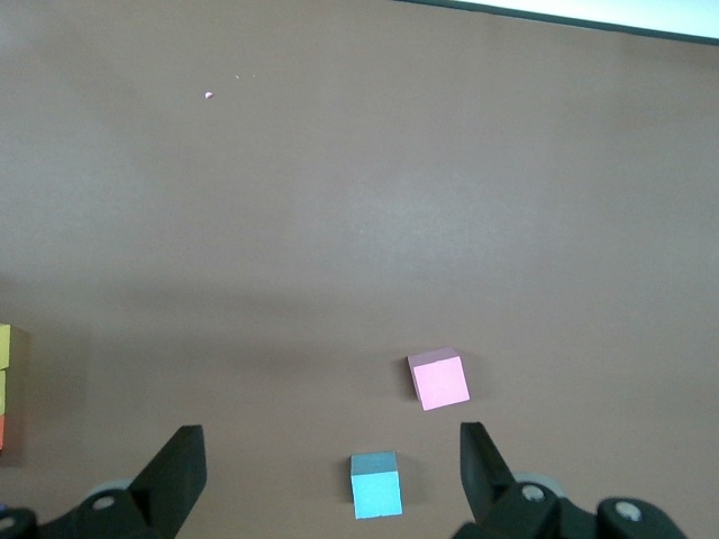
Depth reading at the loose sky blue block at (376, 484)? 21.9 inches
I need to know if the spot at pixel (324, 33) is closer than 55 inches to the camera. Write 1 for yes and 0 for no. 1
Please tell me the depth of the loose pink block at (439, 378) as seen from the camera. 21.9 inches
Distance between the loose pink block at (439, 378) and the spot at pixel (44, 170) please 23.5 inches
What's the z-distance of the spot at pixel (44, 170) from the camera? 23.0 inches
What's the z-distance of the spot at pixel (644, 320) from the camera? 24.2 inches
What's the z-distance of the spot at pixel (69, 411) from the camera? 23.6 inches
